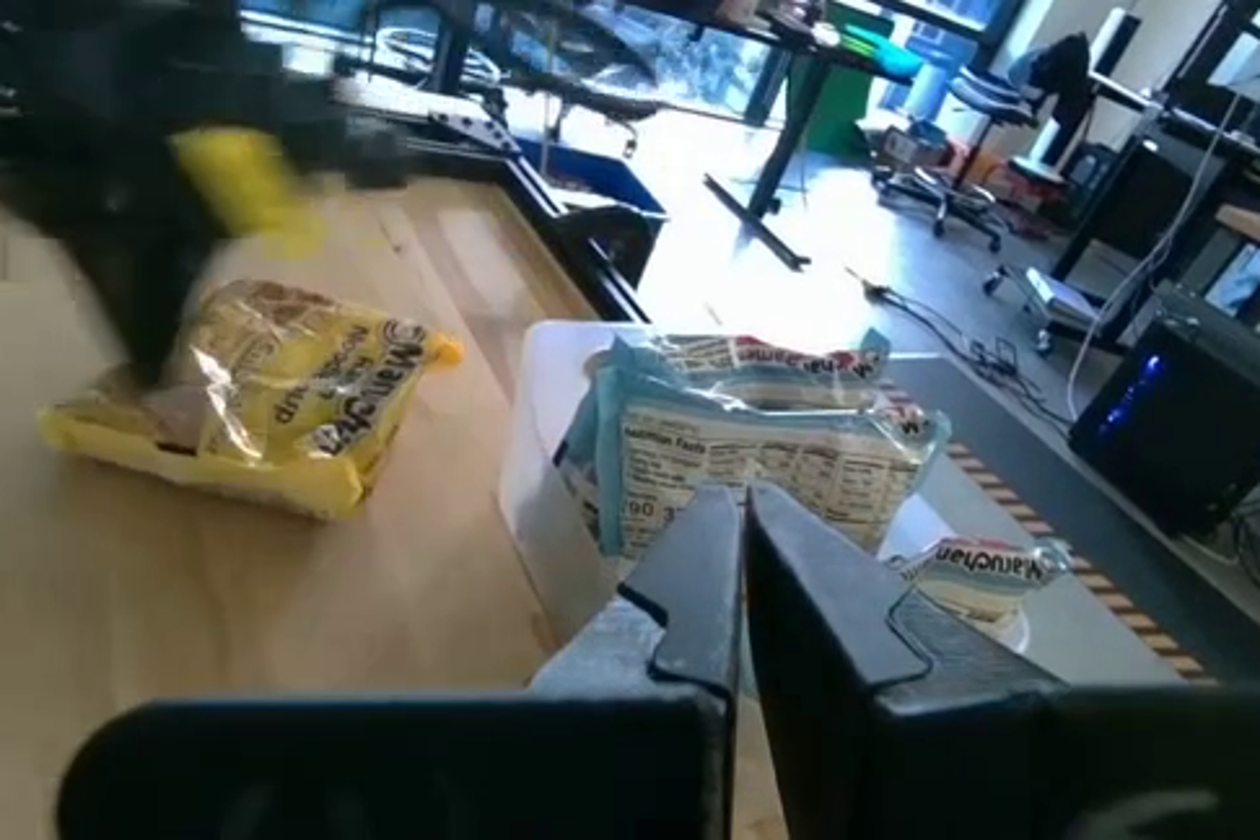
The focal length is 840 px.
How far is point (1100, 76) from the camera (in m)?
4.185
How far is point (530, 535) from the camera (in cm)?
34.5
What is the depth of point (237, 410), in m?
0.304
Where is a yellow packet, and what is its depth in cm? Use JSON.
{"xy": [252, 392], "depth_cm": 31.0}
